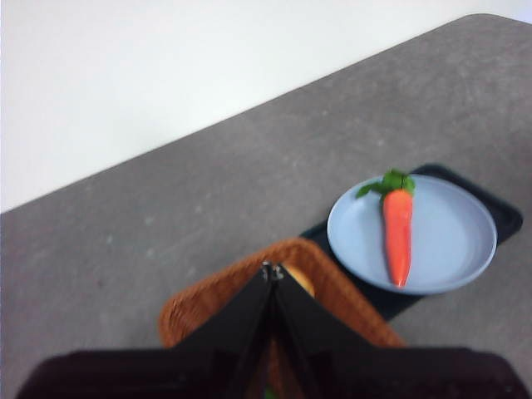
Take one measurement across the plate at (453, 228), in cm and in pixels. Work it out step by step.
True span: about 20.4 cm
Edges: (327, 234), (495, 234)
Span in pixels = 495 - 327 = 168 px
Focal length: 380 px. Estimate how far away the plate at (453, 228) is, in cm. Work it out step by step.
Depth = focal length * true span / span in pixels = 380 * 20.4 / 168 = 46.1 cm
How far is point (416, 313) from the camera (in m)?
0.433
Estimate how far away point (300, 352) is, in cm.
7.9
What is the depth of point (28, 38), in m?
0.563
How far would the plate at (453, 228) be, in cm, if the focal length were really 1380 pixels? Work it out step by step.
Depth = focal length * true span / span in pixels = 1380 * 20.4 / 168 = 167.6 cm
